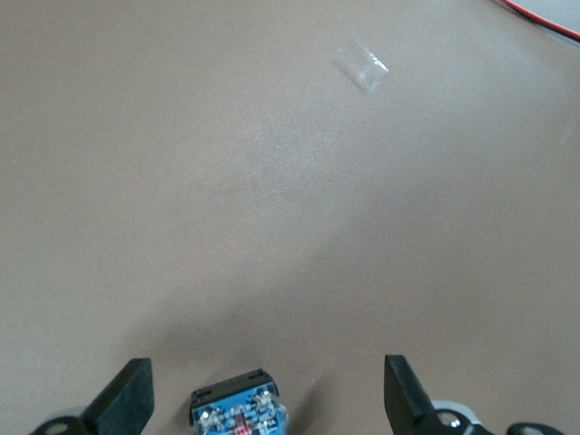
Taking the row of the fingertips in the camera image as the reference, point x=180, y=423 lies below it.
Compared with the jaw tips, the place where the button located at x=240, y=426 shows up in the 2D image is lower.
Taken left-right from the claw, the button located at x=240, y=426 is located 1.1 cm left.
